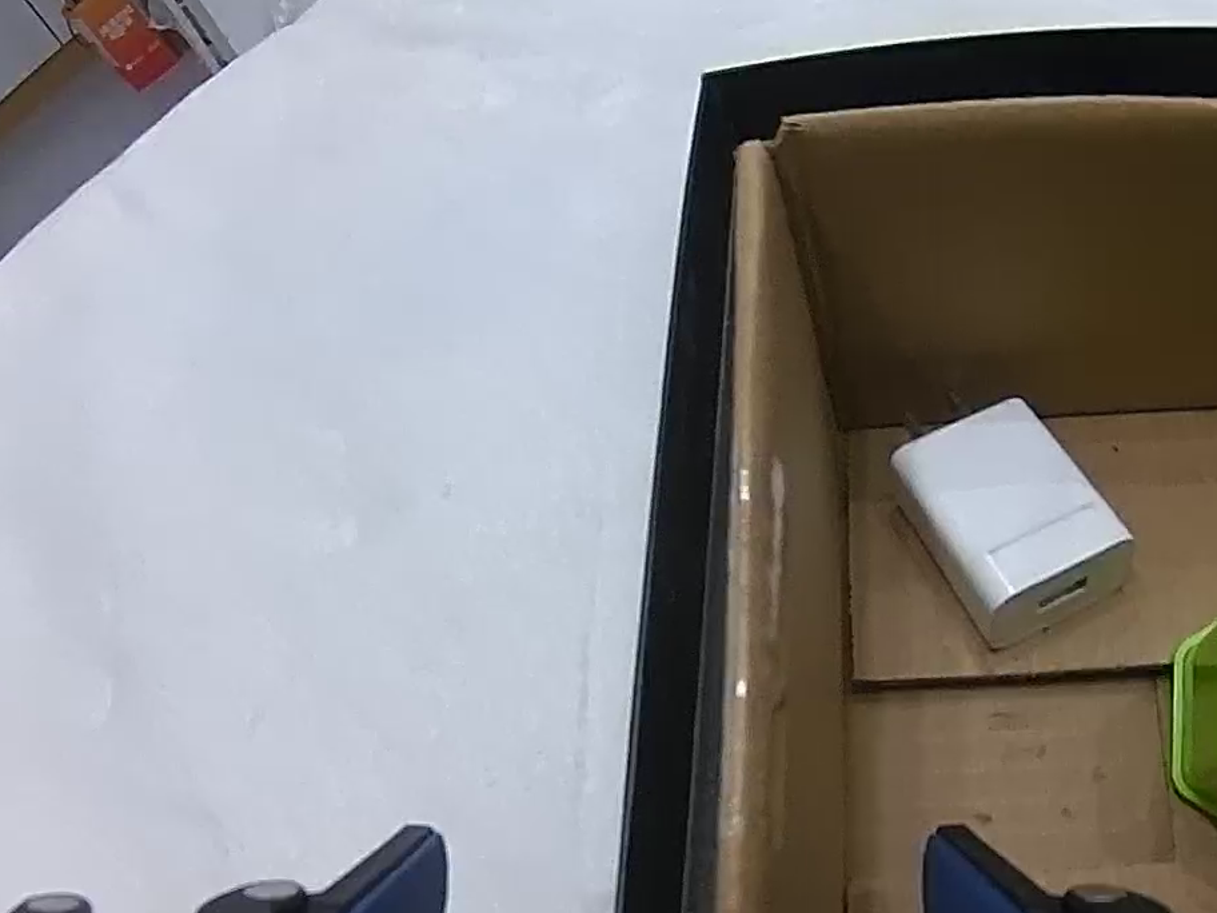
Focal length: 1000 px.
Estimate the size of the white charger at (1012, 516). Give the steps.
Physical size ≈ 4.8 cm
Opposite edges: (953, 422), (1073, 612)
Apparent size = √((1073 − 953)² + (612 − 422)²) = 225 px
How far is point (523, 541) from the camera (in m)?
0.272
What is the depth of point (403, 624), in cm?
27.2
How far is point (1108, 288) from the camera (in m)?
0.188
